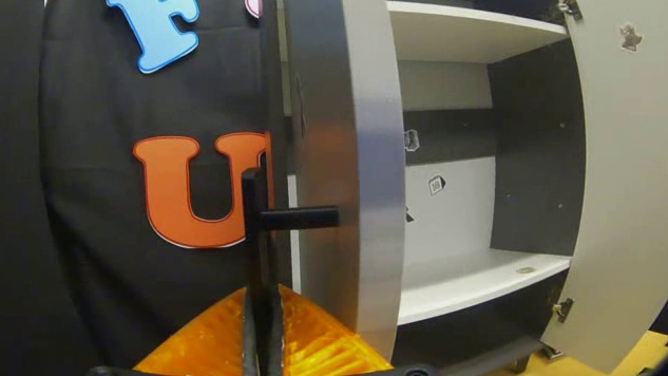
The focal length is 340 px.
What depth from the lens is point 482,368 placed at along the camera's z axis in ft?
1.754

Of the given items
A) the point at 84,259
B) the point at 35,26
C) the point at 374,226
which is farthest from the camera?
the point at 84,259

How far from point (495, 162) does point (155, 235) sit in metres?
0.830

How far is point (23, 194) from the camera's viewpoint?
19.37 inches

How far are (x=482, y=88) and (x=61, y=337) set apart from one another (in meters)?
1.195

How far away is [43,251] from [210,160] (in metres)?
0.482

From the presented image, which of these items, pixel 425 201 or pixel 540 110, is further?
pixel 425 201

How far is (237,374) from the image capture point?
0.075 m

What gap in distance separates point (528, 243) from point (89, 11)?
1.232 m

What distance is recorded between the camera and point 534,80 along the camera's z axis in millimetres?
546

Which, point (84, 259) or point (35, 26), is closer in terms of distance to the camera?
point (35, 26)

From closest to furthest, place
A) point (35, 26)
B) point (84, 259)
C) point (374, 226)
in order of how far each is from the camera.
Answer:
point (374, 226), point (35, 26), point (84, 259)

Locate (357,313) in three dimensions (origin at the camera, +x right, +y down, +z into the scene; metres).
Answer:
(0.009, 0.046, 0.104)

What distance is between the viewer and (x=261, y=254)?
0.404ft

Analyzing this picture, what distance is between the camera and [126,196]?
0.698 metres

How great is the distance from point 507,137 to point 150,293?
0.959 meters

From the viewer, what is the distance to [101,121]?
0.650m

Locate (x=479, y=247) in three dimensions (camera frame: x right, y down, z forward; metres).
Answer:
(0.357, 0.171, 0.763)

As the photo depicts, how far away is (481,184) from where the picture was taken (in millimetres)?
730

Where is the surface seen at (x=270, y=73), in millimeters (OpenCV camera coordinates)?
(-59, -124, 302)

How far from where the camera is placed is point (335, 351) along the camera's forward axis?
9.2 cm

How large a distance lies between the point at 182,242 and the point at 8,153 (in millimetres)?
477
